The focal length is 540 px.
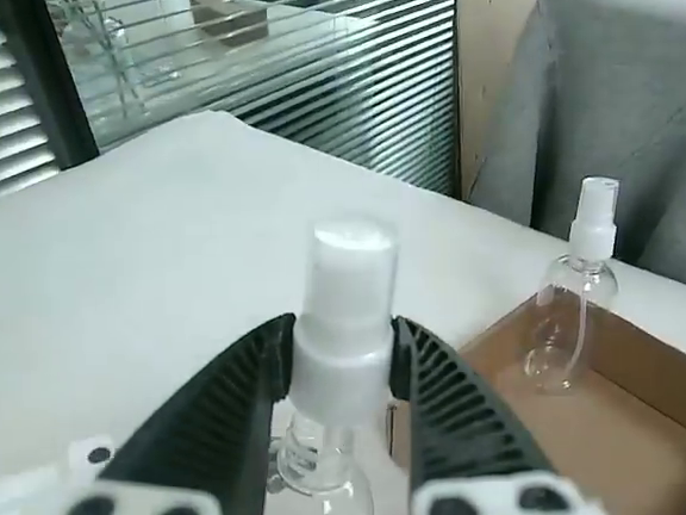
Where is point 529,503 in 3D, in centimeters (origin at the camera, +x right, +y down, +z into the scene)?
(2.6, 3.4, 7.5)

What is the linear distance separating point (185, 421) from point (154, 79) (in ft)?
2.476

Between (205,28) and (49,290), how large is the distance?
0.463 meters

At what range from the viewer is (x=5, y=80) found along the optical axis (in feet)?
2.005

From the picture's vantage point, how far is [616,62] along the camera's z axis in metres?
0.495

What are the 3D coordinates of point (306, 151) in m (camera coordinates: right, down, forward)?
(-0.047, -0.138, 0.701)

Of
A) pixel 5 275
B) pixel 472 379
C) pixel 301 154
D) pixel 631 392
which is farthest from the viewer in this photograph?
pixel 301 154

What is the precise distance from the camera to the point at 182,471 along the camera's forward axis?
0.085m

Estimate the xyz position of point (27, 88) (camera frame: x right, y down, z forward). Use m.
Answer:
(-0.362, -0.194, 0.626)

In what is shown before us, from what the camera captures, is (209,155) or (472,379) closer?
(472,379)

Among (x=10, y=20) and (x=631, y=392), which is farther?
(x=10, y=20)

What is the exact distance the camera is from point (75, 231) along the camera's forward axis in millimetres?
562

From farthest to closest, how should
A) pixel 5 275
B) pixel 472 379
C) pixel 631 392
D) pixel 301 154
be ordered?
pixel 301 154, pixel 5 275, pixel 631 392, pixel 472 379

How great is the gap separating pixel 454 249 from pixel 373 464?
9.83 inches

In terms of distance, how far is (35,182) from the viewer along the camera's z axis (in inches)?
25.71

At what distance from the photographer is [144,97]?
757 mm

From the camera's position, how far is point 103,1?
2.182 feet

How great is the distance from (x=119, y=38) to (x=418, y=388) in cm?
72.8

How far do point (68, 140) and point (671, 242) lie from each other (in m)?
0.678

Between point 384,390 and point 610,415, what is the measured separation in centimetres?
29.2

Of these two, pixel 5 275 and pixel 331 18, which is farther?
pixel 331 18

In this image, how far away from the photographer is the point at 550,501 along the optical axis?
0.075 metres

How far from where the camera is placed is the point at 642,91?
487 mm
